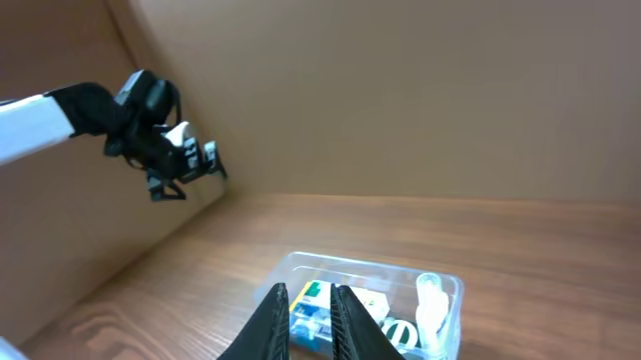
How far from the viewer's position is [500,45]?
23.29 inches

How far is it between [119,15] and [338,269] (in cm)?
105.2

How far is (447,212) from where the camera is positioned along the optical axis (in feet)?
2.50

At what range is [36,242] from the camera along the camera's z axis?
2.725 feet

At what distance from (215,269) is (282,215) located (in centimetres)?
25.2

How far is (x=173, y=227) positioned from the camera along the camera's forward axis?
1.15m

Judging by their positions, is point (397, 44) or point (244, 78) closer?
point (397, 44)

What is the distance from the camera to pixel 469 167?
29.23 inches

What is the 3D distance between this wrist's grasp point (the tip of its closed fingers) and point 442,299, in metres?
0.38

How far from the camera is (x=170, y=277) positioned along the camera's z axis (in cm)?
84.8

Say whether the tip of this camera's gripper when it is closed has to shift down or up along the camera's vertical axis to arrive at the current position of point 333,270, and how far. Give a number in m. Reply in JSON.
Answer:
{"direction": "down", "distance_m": 0.129}

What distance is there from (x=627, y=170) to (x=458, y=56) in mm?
374

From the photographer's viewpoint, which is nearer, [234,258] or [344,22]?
[344,22]

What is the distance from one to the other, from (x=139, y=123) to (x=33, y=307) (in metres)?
0.72

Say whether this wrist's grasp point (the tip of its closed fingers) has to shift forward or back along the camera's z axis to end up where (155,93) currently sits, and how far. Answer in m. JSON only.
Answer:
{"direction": "forward", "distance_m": 0.387}

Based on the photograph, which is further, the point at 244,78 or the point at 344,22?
the point at 244,78

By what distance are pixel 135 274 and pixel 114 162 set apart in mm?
349

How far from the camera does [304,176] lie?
1026 millimetres

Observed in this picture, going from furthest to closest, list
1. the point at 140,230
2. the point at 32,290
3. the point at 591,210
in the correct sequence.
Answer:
1. the point at 140,230
2. the point at 32,290
3. the point at 591,210

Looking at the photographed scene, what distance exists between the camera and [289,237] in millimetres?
860

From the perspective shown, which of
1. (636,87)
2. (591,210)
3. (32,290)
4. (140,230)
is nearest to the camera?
(636,87)

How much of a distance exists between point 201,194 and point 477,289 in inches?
39.26

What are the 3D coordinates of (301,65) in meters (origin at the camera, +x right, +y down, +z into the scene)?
(-0.039, -0.288, 0.824)

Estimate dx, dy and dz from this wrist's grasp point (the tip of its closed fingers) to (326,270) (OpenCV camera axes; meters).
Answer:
(0.016, 0.132, 0.496)

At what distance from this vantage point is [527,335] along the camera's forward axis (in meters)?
0.45

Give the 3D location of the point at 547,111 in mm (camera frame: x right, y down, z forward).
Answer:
(435, -127, 608)

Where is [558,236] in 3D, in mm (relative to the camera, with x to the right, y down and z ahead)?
(448, 107, 598)
